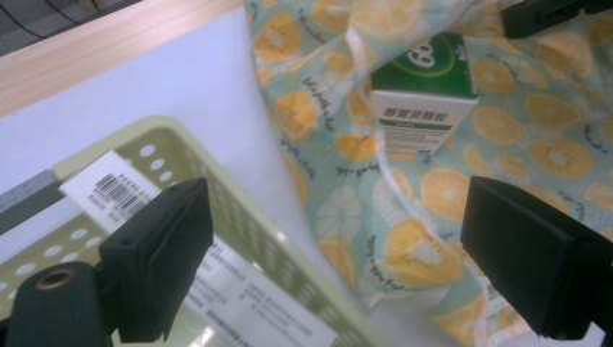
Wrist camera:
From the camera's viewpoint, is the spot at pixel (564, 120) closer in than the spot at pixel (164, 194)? Nope
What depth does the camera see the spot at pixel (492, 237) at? 0.080 m
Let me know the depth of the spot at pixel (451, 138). 0.286 m
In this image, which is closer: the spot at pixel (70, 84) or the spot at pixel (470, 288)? The spot at pixel (470, 288)
